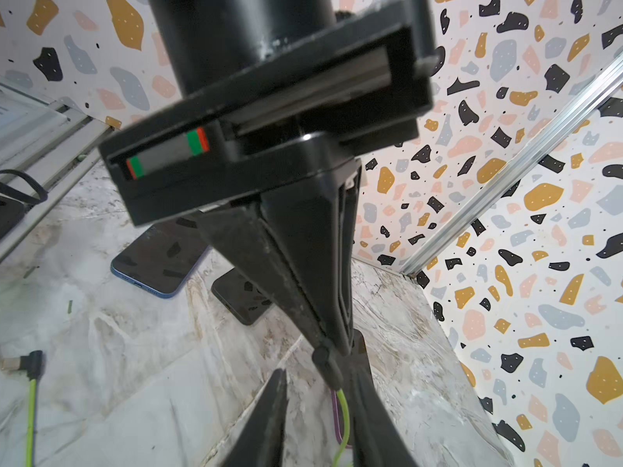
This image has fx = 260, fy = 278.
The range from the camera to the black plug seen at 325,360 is 10.2 cm.
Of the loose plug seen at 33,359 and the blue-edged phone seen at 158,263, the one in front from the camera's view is the loose plug.
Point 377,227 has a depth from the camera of 65.9 cm.
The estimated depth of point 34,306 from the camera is 23.1 cm.
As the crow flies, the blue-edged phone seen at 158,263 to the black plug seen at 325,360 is 28.0 cm.
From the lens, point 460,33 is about 43.3 cm away.
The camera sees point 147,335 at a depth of 26.2 cm.
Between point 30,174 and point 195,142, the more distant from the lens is point 30,174.
